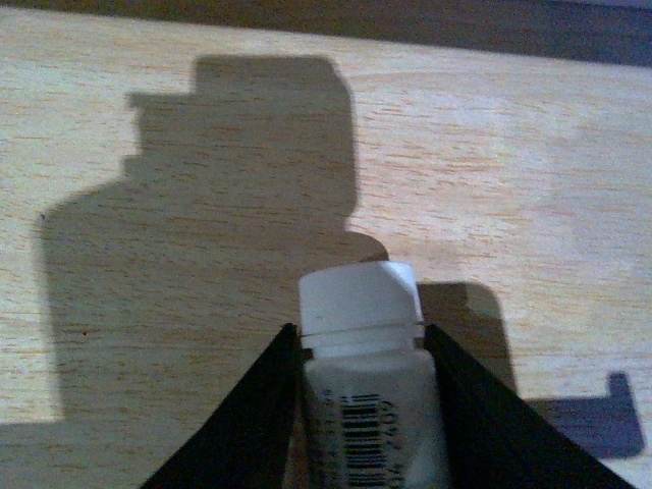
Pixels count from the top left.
* **depth of the medicine bottle near <359, 295>:** 82 millimetres.
* **the point at <445, 218> depth value:** 115 millimetres.
* **excess range of the point at <35, 86> relative to the point at <307, 337>:** 31 millimetres.
